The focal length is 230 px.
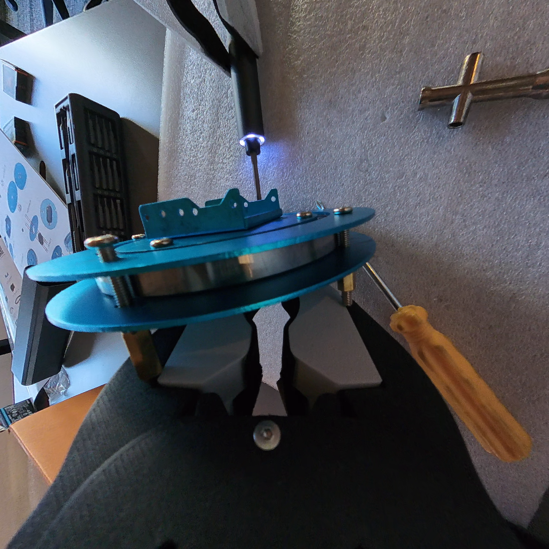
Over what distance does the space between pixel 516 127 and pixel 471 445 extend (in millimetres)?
147

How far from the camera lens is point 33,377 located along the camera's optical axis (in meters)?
0.320

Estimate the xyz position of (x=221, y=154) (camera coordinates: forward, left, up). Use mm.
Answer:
(168, 38, 88)

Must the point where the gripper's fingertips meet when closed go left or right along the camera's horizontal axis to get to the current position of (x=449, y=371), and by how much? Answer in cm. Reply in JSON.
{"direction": "right", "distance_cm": 7.8}

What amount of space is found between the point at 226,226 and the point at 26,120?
0.472m

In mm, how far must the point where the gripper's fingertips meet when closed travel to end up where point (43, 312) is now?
307

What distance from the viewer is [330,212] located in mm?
90

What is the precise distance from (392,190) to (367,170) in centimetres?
1.7

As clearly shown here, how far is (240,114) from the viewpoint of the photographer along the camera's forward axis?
139 millimetres

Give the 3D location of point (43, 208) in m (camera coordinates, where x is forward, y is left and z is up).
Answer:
(0.315, 0.316, 0.091)

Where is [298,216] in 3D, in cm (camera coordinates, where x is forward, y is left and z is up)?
(8.7, -0.9, 2.2)

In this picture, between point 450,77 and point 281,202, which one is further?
point 281,202

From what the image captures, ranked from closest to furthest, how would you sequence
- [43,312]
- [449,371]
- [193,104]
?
1. [449,371]
2. [193,104]
3. [43,312]

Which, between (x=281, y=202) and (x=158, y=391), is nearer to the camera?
(x=158, y=391)

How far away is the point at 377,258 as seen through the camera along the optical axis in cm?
12.6

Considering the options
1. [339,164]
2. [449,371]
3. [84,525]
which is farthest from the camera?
[339,164]

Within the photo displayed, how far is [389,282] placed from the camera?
124mm

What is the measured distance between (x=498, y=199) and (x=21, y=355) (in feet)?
1.625

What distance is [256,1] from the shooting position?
0.468 ft

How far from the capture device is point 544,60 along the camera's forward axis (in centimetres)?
8.9

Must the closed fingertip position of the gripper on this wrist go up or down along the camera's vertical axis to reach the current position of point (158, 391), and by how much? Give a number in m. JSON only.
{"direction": "down", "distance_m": 0.046}

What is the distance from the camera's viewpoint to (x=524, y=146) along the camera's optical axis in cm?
9.4

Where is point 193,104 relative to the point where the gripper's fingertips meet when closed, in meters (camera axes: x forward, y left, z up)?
(0.022, 0.061, 0.115)

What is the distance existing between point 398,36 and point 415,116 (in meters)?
0.039

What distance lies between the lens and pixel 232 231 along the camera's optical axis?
77 millimetres

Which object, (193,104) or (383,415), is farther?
(193,104)

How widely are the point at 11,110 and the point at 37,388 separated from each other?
439 millimetres
